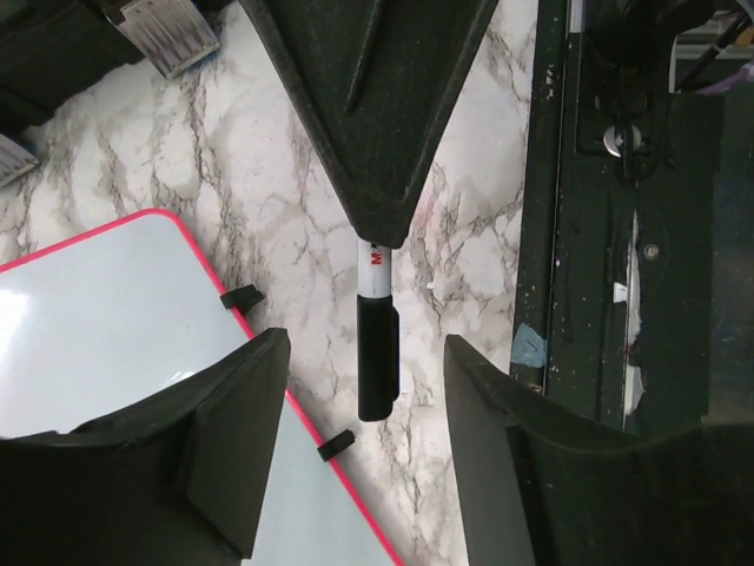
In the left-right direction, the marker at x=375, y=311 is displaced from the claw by 0.5 centimeters to the right.
